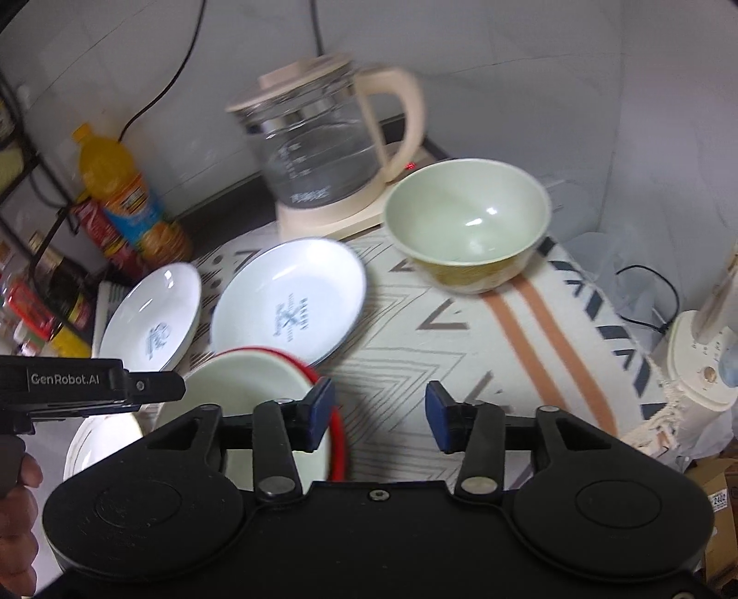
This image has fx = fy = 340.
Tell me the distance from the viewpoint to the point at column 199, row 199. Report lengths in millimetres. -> Approx. 499 mm.
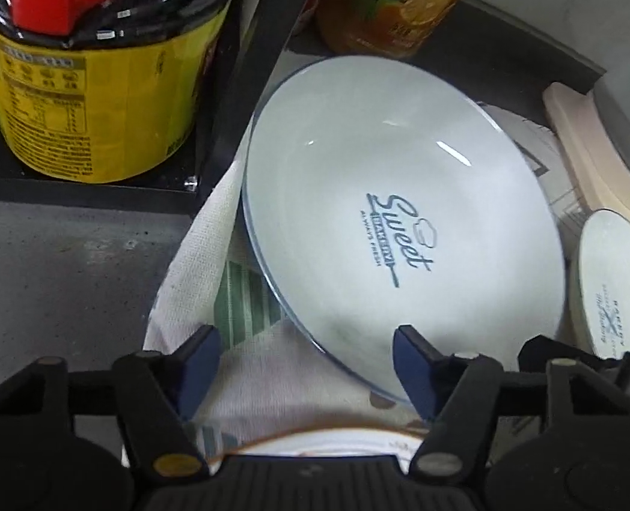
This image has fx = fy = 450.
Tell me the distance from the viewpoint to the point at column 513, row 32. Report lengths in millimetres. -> Approx. 356 mm.
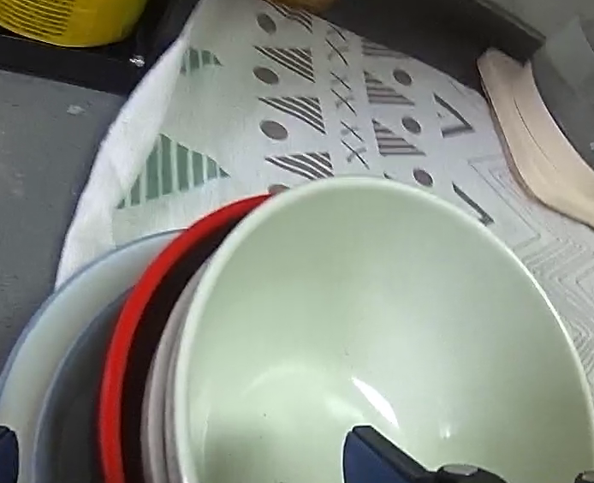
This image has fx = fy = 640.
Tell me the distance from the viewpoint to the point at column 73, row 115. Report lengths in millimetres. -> Approx. 307 mm.
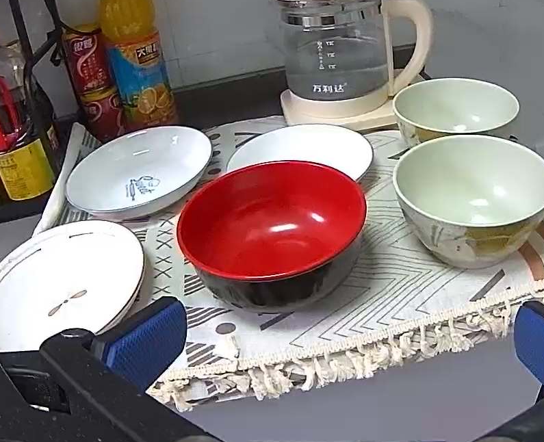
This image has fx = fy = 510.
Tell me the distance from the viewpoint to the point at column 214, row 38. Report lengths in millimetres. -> Approx. 778 mm.
